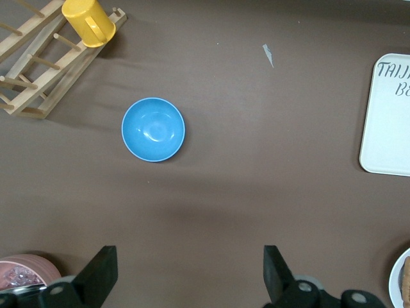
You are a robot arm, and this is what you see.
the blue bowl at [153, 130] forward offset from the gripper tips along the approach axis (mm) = 404
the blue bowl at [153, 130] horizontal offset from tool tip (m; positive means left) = 0.113
